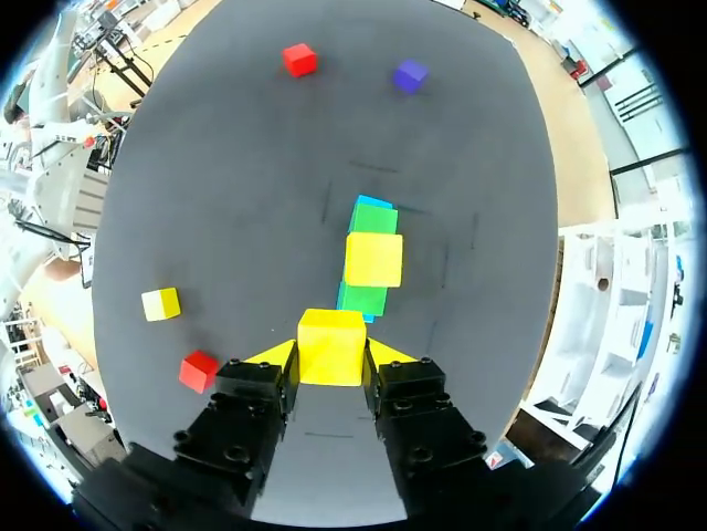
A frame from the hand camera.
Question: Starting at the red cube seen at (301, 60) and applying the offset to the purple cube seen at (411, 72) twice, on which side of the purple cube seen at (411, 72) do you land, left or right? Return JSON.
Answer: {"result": "right"}

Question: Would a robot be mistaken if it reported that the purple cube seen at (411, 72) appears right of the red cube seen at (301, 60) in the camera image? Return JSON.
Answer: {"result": "no"}

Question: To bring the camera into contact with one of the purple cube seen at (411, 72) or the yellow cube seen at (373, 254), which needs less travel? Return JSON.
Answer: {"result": "the yellow cube"}

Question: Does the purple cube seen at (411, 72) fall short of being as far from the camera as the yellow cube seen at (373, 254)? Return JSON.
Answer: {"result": "no"}

